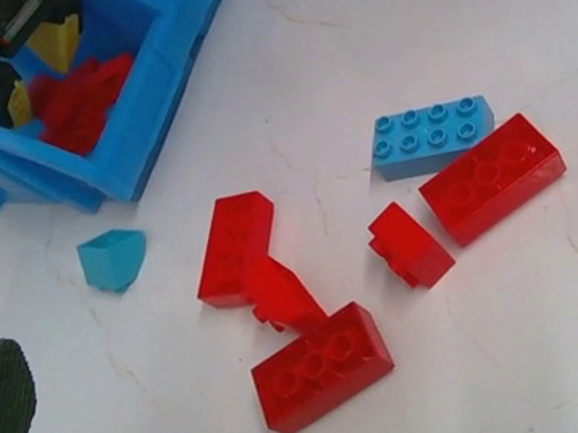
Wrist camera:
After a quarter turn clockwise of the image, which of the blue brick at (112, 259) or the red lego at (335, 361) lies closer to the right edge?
the blue brick

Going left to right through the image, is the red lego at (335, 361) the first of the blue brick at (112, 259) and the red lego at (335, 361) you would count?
no

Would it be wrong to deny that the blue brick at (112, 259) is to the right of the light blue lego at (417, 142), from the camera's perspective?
no

